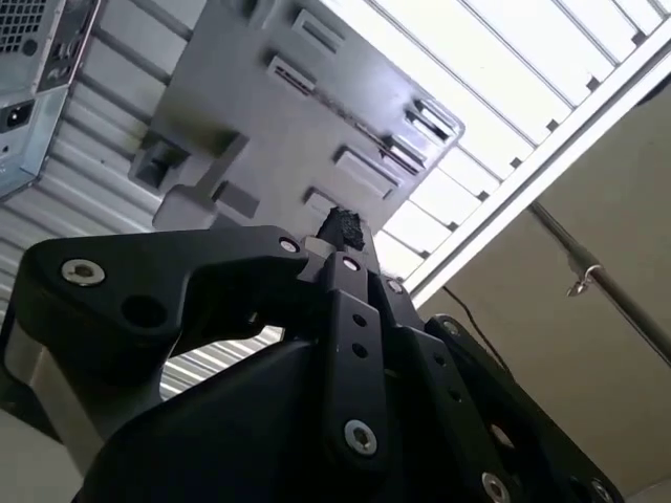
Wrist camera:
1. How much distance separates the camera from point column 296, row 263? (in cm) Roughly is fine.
11 cm
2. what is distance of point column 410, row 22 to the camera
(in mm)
305 mm
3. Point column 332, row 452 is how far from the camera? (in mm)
60 mm
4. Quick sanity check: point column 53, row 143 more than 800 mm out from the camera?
No
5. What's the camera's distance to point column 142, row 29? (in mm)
312 mm
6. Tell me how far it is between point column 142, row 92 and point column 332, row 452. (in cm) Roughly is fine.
35 cm
